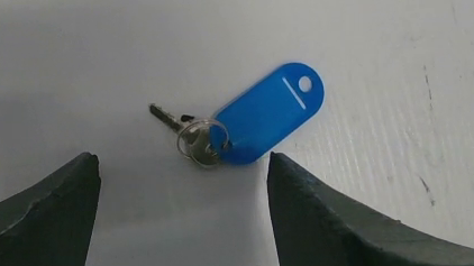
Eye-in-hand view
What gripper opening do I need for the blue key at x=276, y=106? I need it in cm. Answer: Approx. 2.2 centimeters
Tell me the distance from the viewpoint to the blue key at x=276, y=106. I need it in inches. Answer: Approx. 6.2 inches
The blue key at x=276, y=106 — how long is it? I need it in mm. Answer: Approx. 47 millimeters
